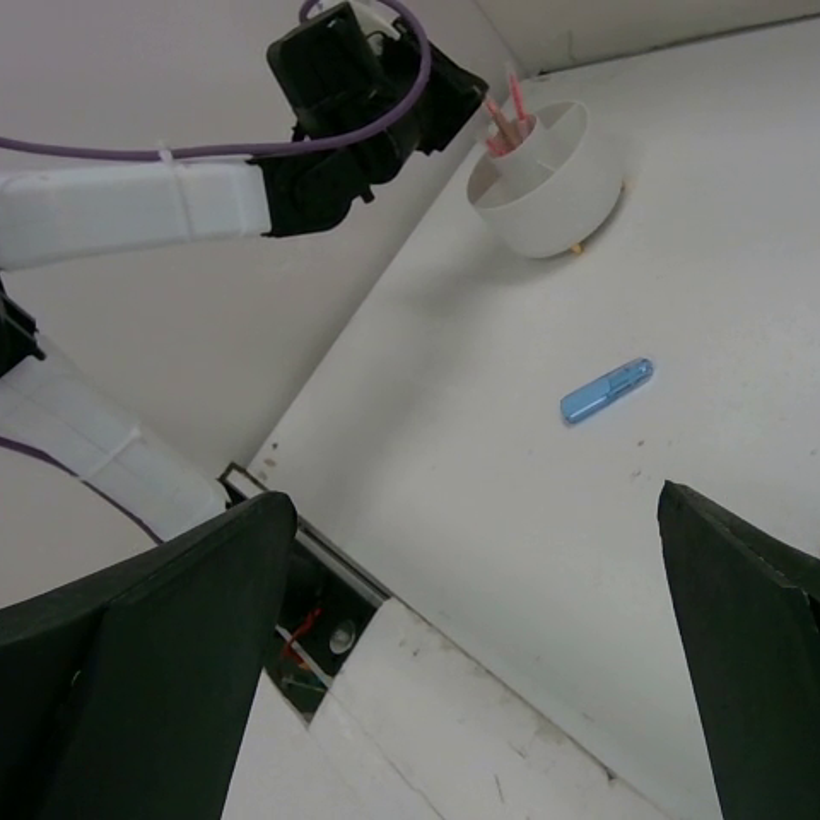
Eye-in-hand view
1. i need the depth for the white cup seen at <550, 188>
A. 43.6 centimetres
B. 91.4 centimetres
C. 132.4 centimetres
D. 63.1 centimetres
D
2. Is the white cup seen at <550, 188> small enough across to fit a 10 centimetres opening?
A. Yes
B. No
B
